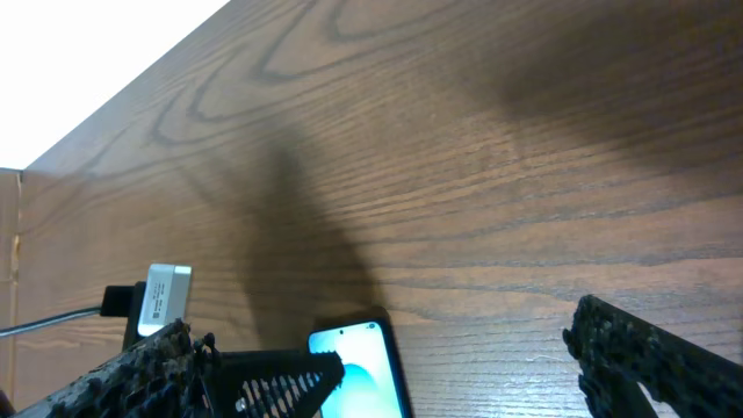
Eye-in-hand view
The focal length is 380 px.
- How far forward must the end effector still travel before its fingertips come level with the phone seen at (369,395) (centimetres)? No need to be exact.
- 11 cm
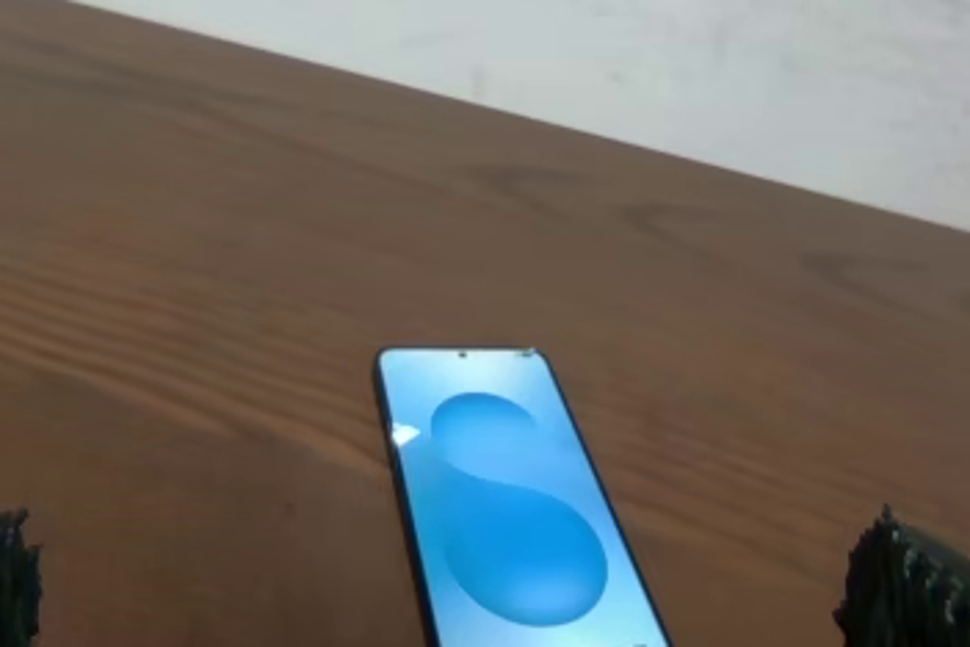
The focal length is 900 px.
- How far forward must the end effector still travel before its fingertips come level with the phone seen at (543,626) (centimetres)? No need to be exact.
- 12 cm
